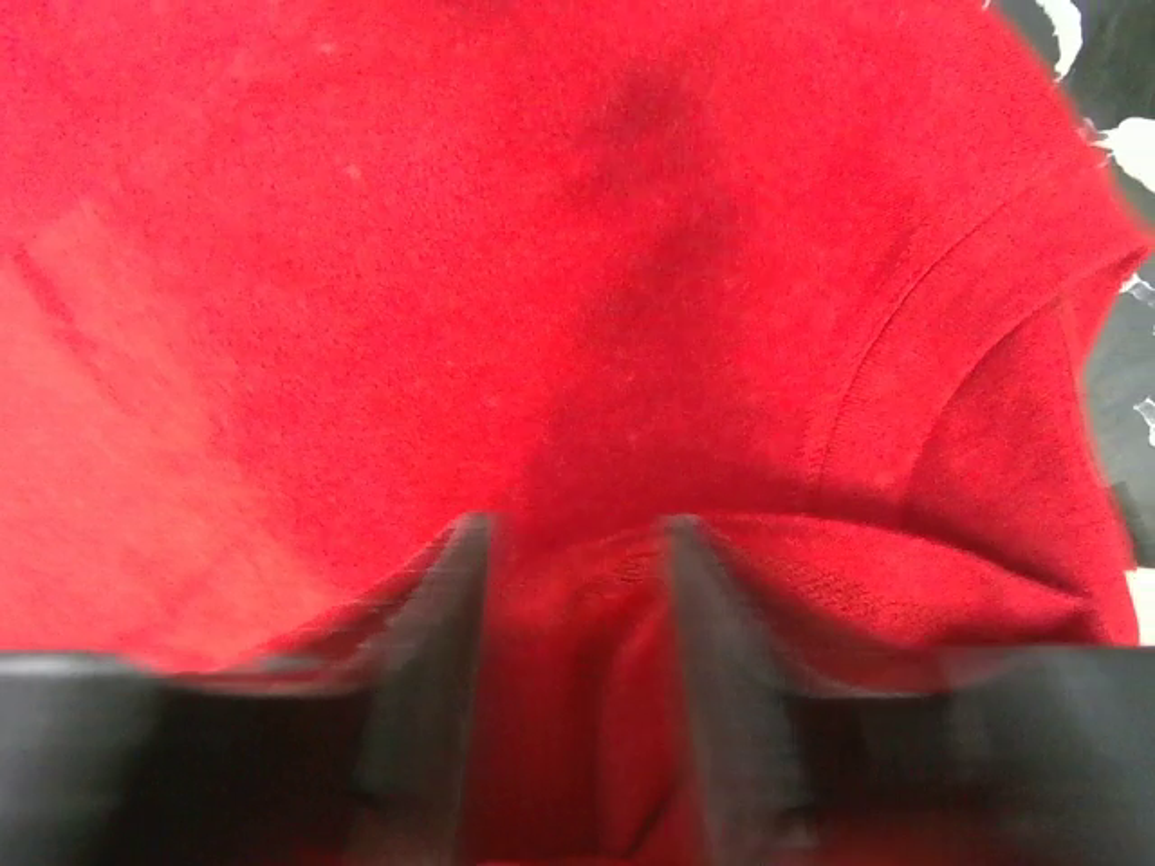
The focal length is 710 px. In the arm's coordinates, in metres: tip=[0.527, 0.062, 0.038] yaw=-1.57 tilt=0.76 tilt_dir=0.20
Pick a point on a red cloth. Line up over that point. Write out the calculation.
Red cloth: pixel (363, 271)
Going straight down, the gripper lands at: (594, 509)
Offset right in the image ≈ -0.054 m
Offset up in the image ≈ 0.057 m
Image right, in the arm's axes = (cos(yaw), sin(yaw)) = (cos(-1.57), sin(-1.57)) = (0.001, -1.000)
Image up, in the arm's axes = (-sin(yaw), cos(yaw)) = (1.000, 0.001)
Move = offset right × image right + offset up × image up = -0.054 × (0.001, -1.000) + 0.057 × (1.000, 0.001) = (0.057, 0.054) m
New position = tip + move = (0.527, 0.062) + (0.057, 0.054) = (0.584, 0.116) m
Distance to move = √(0.057² + 0.054²) = 0.079 m
Lined up to begin with (within 0.02 m)? 0.079 ≥ 0.02, so no
